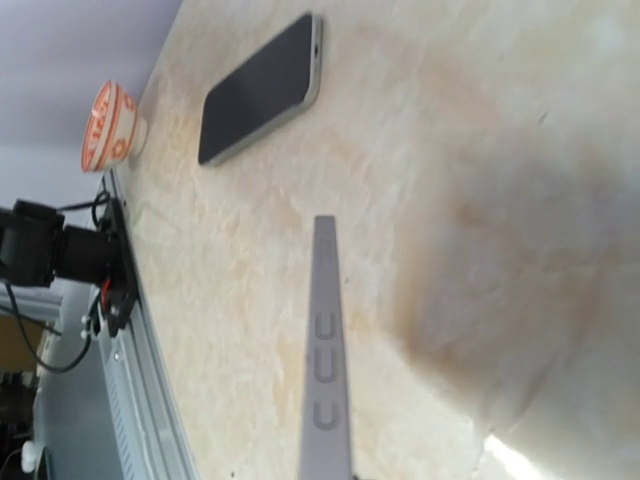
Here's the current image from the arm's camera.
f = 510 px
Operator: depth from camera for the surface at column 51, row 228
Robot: 49.6 cm
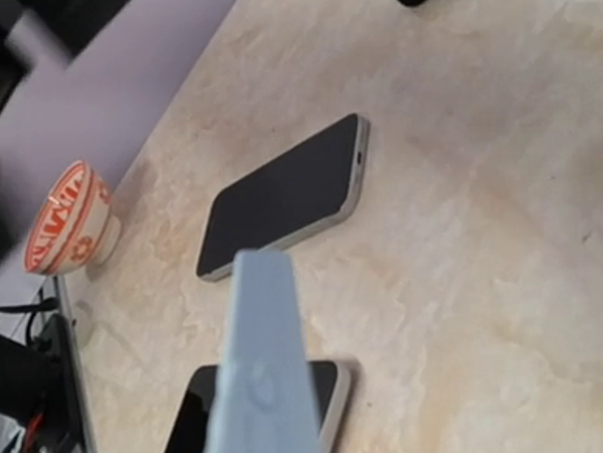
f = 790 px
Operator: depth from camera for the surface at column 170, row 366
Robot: 50.8 cm
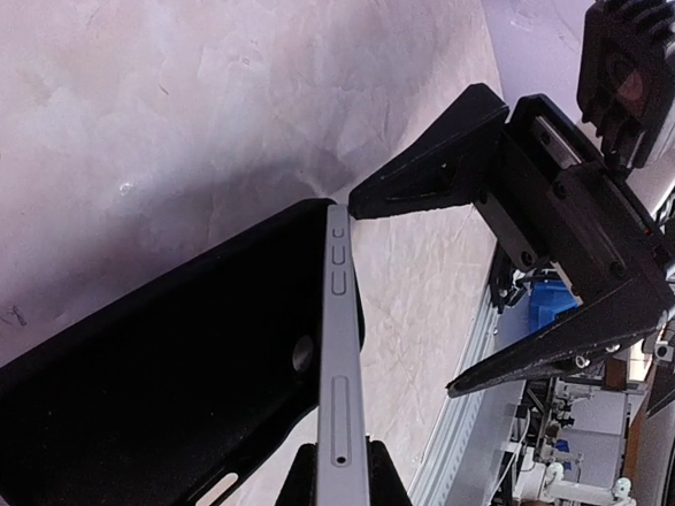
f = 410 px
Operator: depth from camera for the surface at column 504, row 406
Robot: 62.7 cm
